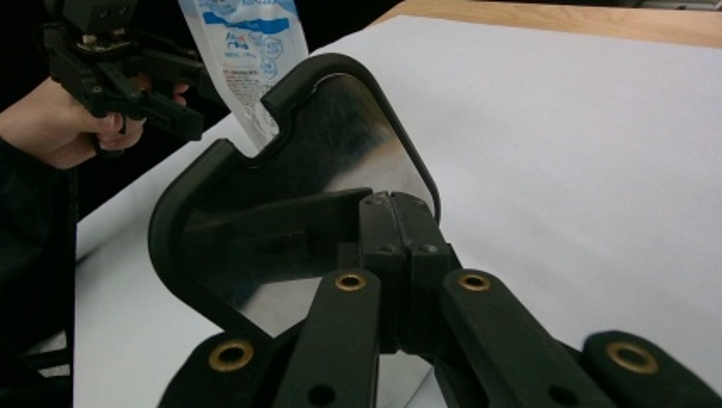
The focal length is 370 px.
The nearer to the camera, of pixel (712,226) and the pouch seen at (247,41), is pixel (712,226).
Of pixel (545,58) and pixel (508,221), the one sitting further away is pixel (545,58).
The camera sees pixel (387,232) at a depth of 3.6 inches.
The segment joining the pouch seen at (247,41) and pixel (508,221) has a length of 7.7 inches.
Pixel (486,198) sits 9.8 inches from the camera.
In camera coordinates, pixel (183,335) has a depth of 10.7 inches.
